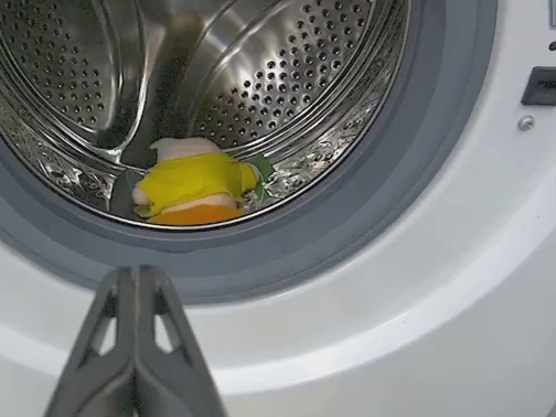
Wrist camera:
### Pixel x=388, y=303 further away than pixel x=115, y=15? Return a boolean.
false

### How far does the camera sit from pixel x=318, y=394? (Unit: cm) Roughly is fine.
roughly 44 centimetres

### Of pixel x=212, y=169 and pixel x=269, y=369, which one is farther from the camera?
pixel x=212, y=169

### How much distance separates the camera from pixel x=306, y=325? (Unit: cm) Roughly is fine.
roughly 42 centimetres

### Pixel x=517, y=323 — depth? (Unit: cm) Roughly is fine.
roughly 42 centimetres

